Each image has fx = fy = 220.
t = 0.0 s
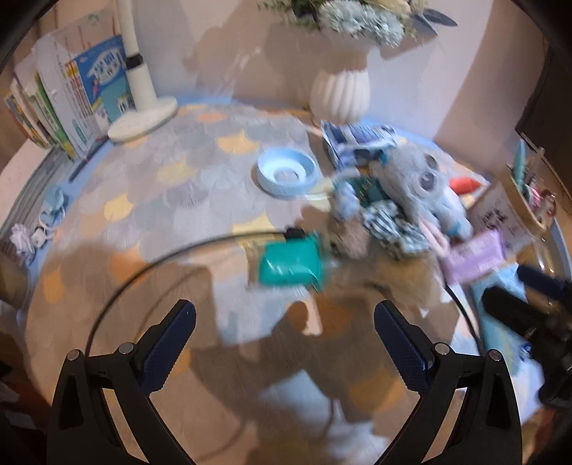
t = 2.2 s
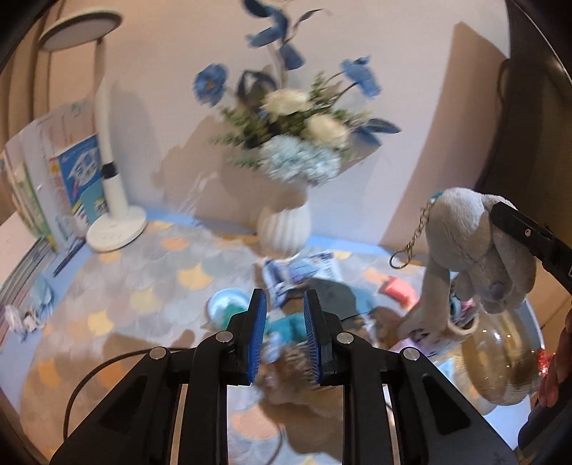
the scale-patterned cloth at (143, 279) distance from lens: 311 mm
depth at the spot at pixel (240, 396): 213 mm
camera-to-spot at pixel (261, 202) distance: 441 mm
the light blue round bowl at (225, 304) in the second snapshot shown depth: 310 mm
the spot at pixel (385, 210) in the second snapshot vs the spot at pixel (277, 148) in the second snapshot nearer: The spot at pixel (277, 148) in the second snapshot
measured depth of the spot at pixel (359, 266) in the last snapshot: 421 mm
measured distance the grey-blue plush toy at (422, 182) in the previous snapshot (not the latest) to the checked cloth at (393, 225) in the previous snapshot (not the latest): 48 mm
